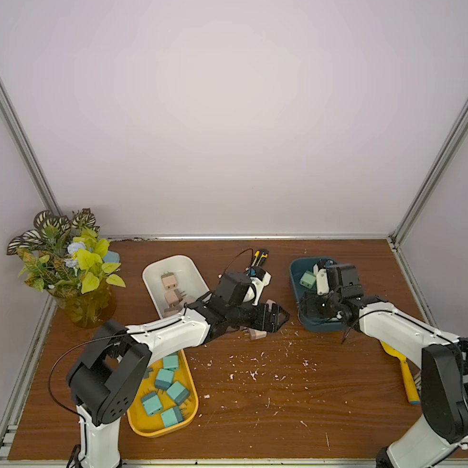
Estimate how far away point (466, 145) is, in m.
0.937
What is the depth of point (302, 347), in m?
0.965
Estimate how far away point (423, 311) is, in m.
1.091
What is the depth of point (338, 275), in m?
0.749
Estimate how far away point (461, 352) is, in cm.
50.7
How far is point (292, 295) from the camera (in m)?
1.004
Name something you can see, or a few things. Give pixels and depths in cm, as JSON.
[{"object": "teal plug", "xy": [164, 378], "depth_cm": 88.7}, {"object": "teal plug", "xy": [178, 393], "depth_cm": 85.6}, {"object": "potted green plant", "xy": [68, 258], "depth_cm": 84.8}]
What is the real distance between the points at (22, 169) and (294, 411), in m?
1.005
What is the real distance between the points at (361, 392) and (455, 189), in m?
0.628
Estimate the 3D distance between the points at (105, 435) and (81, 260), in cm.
41.6
